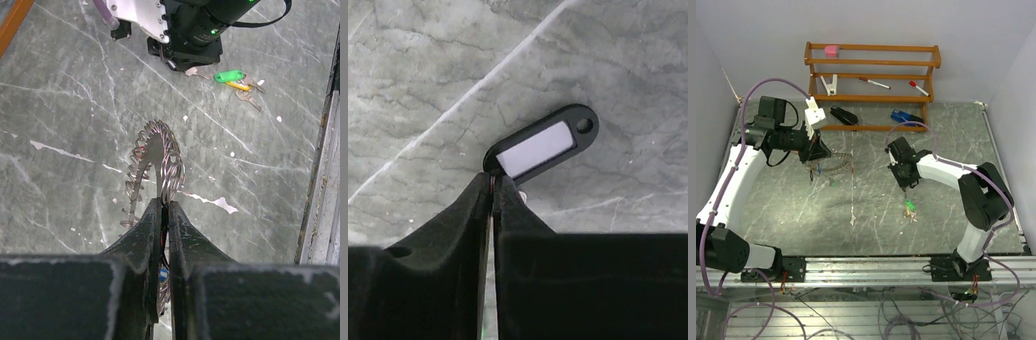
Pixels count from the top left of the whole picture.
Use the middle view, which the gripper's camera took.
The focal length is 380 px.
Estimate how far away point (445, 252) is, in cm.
7.4
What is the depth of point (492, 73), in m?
0.136
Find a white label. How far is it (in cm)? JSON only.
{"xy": [541, 145], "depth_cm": 14.9}
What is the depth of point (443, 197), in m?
0.159
